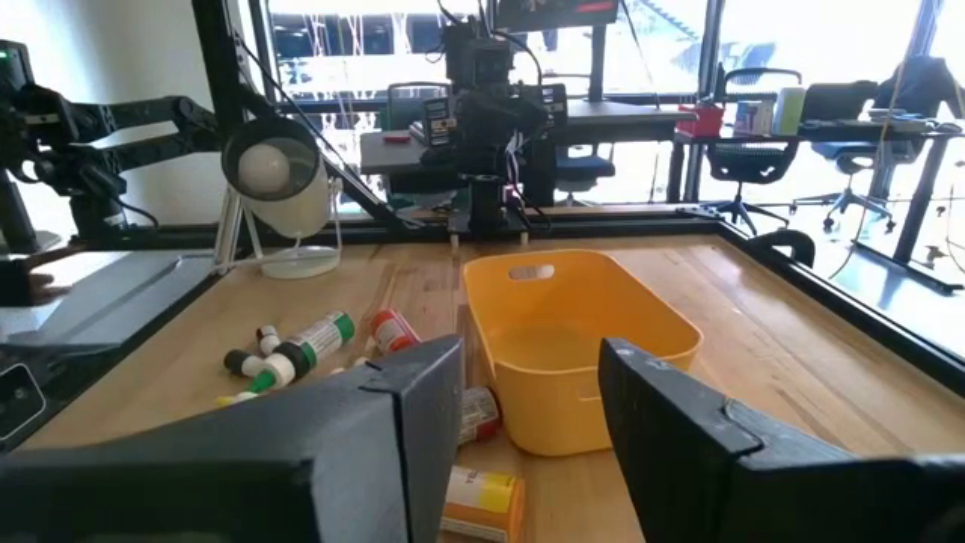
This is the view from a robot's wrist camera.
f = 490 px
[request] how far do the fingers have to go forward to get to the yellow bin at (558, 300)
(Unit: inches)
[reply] 14.0 inches forward.
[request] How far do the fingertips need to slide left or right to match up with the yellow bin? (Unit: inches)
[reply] Roughly 2.1 inches to the right.
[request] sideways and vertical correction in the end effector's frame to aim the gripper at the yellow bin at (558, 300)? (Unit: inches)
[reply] You'd move 2.1 inches to the right and 5.7 inches down.
